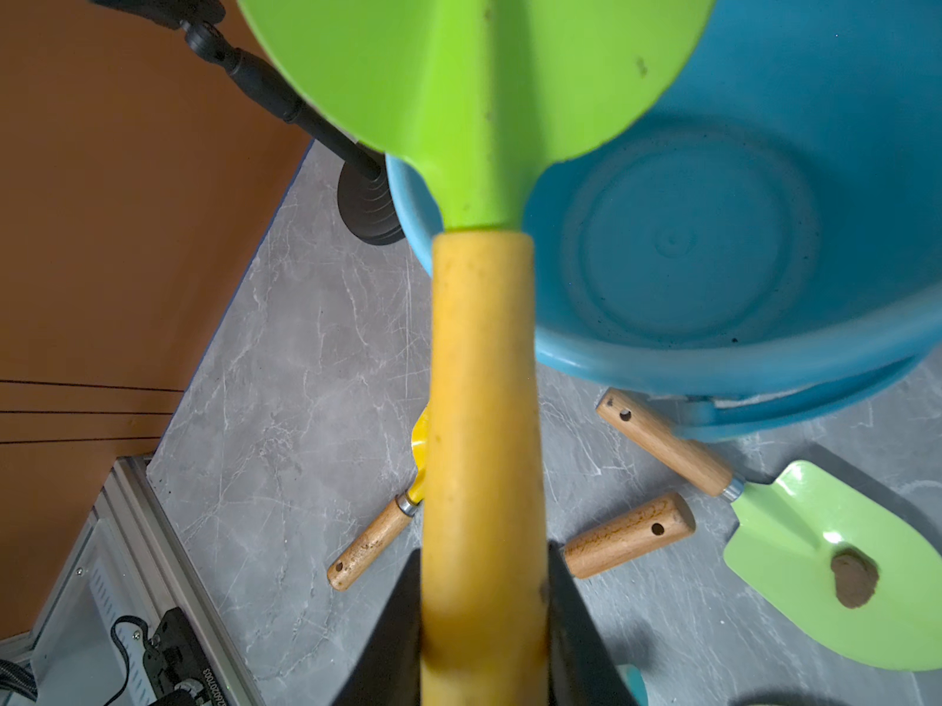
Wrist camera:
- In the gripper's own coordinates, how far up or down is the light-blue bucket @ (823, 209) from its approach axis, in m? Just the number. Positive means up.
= 0.053
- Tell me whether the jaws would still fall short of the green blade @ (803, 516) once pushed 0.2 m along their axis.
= No.
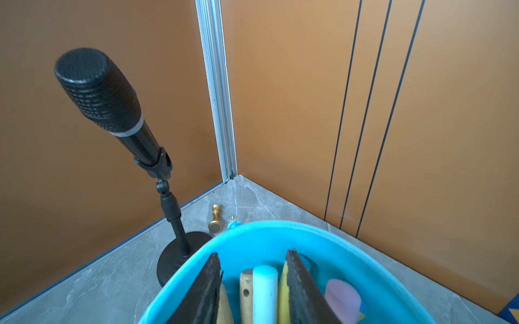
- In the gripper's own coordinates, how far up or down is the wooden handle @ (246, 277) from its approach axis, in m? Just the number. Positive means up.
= -0.106
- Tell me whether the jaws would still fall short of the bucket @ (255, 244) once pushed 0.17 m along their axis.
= No.
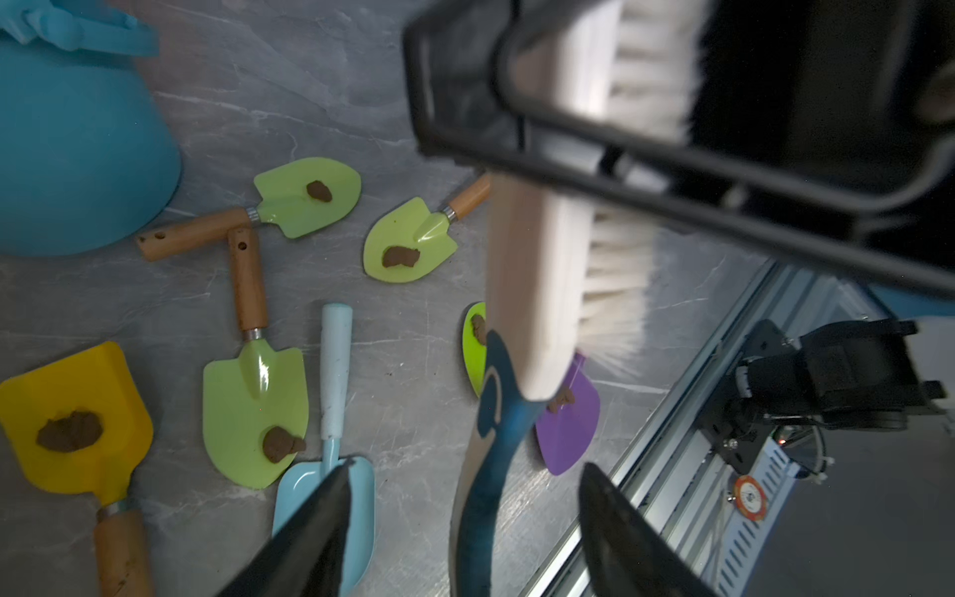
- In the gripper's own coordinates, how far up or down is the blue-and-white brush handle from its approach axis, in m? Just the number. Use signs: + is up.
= 0.031
